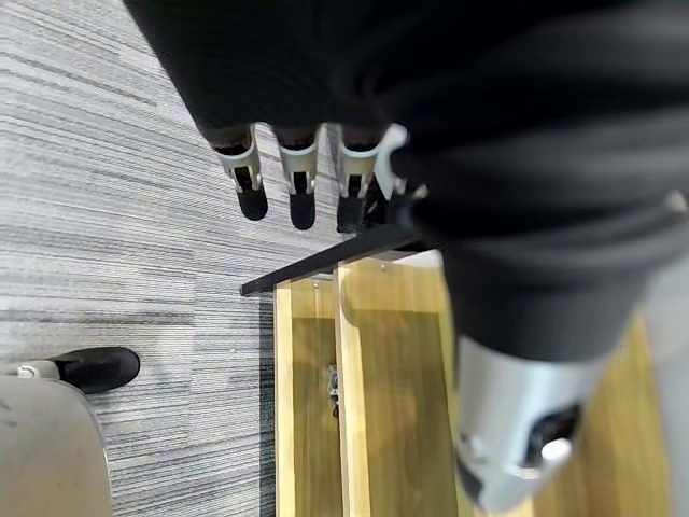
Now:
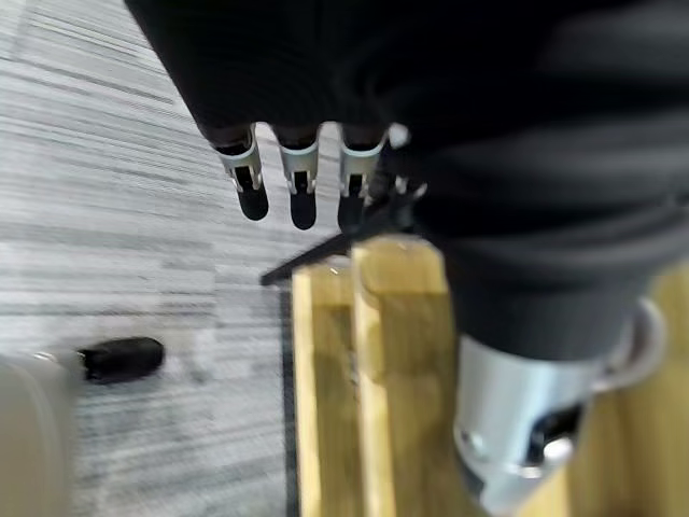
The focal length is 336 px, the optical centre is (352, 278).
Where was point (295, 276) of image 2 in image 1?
[278, 288]
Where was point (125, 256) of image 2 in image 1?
[100, 262]
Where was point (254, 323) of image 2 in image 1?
[234, 334]
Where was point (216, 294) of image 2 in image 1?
[196, 304]
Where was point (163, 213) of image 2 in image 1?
[142, 218]
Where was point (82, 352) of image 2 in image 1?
[54, 362]
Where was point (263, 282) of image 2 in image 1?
[244, 293]
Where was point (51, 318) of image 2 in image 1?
[18, 326]
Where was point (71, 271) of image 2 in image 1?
[41, 277]
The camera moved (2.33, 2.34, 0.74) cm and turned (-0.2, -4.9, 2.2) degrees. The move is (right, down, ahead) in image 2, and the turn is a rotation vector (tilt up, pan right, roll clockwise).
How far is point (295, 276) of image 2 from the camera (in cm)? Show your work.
Match in image 1: (278, 288)
Lens distortion: small
Without the rotation = (278, 288) rotated by (0.2, 4.9, -2.2) degrees = (308, 289)
Parallax in x = 308 - 295 = 13 px
Pixels from centre = 308 - 352 = -44 px
Depth = (focal length * move right - pixels from centre * move ahead) / parallax = (336 * 2.33 - (-44) * 0.74) / 13 = (782.88 - (-32.56)) / 13 = 815.44 / 13 = 62.7 cm
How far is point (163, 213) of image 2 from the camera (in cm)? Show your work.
Match in image 1: (142, 218)
Lens distortion: small
Without the rotation = (142, 218) rotated by (0.2, 4.9, -2.2) degrees = (178, 227)
Parallax in x = 178 - 163 = 15 px
Pixels from centre = 178 - 352 = -174 px
Depth = (focal length * move right - pixels from centre * move ahead) / parallax = (336 * 2.33 - (-174) * 0.74) / 15 = (782.88 - (-128.76)) / 15 = 911.64 / 15 = 60.8 cm
